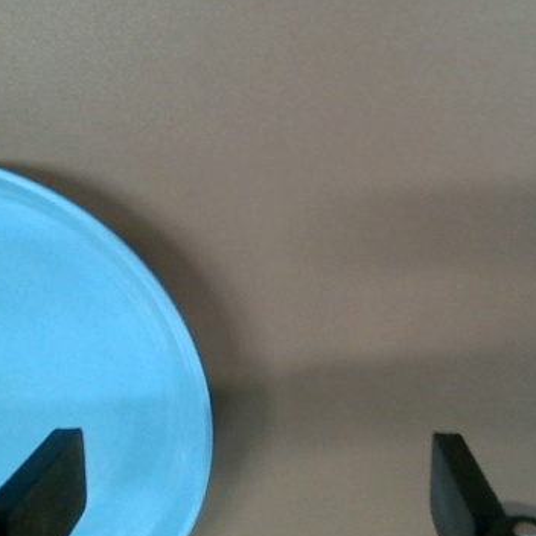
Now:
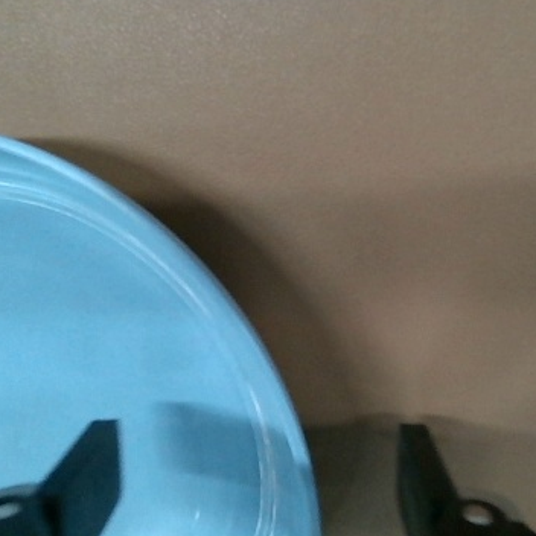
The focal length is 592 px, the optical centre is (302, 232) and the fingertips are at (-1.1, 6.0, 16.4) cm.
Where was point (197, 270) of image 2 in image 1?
[137, 276]
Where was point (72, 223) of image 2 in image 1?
[33, 234]
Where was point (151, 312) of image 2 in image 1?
[102, 312]
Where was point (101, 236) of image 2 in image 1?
[59, 243]
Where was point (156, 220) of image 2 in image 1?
[109, 231]
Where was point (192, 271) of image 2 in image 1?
[134, 277]
